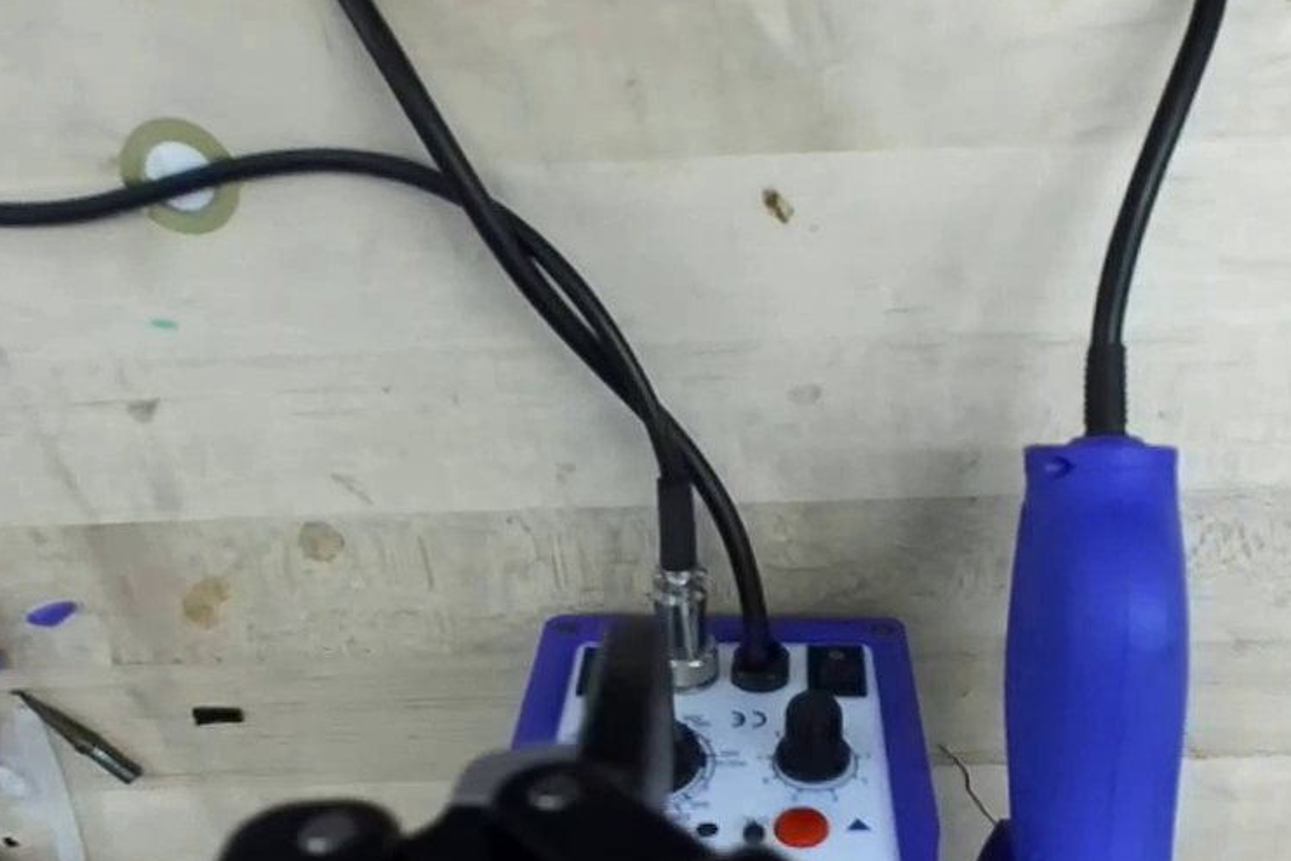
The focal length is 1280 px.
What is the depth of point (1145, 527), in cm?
26.2
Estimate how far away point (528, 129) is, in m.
0.29
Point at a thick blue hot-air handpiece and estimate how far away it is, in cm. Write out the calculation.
Pixel: (1098, 585)
Edges: (1005, 690), (1184, 694)
Size in the image = √((1184 − 1005)² + (694 − 690)²) = 179 px
True size ≈ 3.7 cm
Distance from the camera = focal length × true size ÷ size in the image = 1280 × 3.7 ÷ 179 = 26.5 cm
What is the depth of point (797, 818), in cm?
28.7
